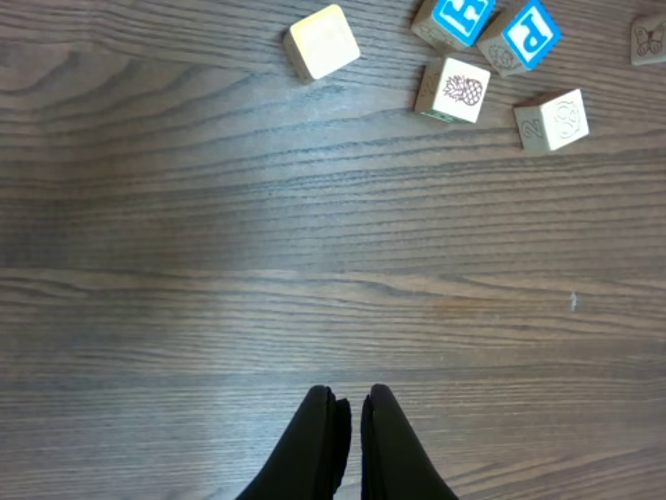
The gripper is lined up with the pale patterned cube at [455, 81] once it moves 0.07 meters to the right and 0.05 meters up.
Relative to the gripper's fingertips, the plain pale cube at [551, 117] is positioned 0.13 meters to the right, 0.02 meters up and 0.22 meters forward.
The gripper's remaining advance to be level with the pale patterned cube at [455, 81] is 0.21 meters.
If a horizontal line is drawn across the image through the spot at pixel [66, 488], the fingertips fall above it.
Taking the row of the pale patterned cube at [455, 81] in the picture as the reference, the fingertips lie below it.
